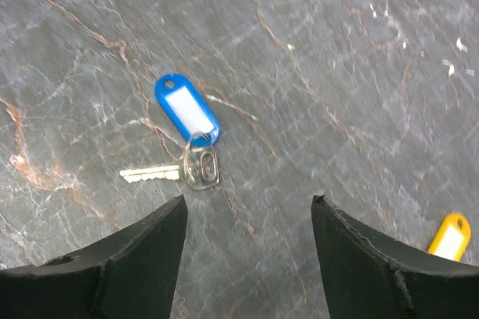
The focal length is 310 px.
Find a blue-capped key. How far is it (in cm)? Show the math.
Position in the image: (180, 100)
Endpoints: (163, 75), (211, 144)
Apparent size = √((211 − 163)² + (144 − 75)²) = 84 px
Actual size ≈ 4.9 cm
Depth = focal length × actual size / apparent size = 310 × 4.9 / 84 = 18.1 cm
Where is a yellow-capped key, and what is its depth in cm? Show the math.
Position in the image: (452, 238)
Endpoints: (438, 230), (467, 244)
Apparent size = √((467 − 438)² + (244 − 230)²) = 32 px
Actual size ≈ 2.1 cm
Depth = focal length × actual size / apparent size = 310 × 2.1 / 32 = 20.3 cm
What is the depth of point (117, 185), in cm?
16.4
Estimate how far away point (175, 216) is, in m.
0.127
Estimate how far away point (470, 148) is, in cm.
22.2
